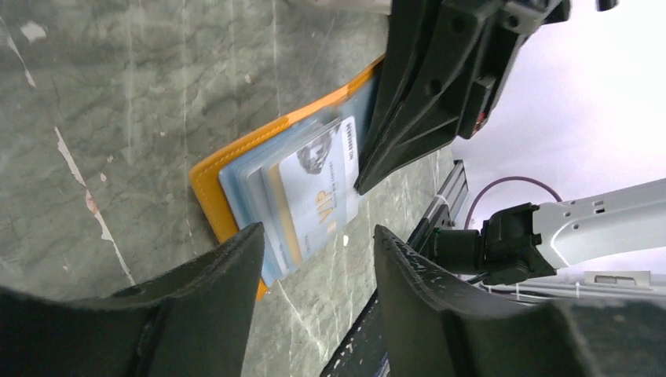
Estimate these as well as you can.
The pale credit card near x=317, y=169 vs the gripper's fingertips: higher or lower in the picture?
Higher
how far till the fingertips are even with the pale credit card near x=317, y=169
4 centimeters
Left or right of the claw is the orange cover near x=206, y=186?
Left
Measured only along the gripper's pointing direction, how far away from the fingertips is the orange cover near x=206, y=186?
2 centimeters
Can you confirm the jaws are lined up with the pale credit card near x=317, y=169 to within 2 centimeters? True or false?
True
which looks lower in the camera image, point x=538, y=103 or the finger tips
The finger tips
